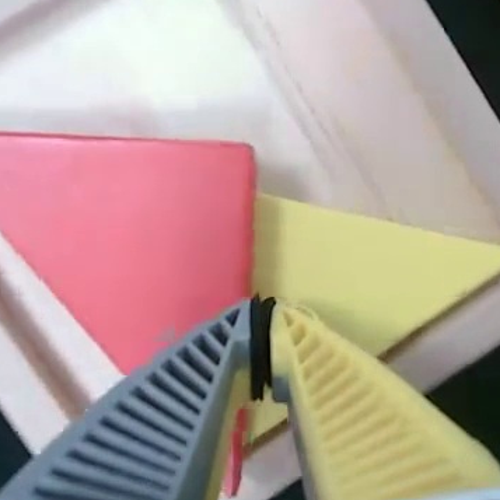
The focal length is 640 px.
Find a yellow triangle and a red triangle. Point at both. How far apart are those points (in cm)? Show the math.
Yellow triangle: at (376, 279), depth ≈ 14.3 cm
Red triangle: at (133, 228), depth ≈ 13.5 cm
Offset in the image plane ≈ 5.4 cm
Depth offset = 14.3 - 13.5 = 0.8 cm
Total distance = sqrt(offset in the image plane^2 + depth offset^2) = sqrt(5.4^2 + 0.8^2) = 5.5 cm
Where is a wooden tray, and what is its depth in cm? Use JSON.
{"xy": [264, 20], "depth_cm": 14.3}
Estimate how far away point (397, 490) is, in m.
0.081
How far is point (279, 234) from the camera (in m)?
0.142
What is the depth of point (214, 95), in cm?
14.2
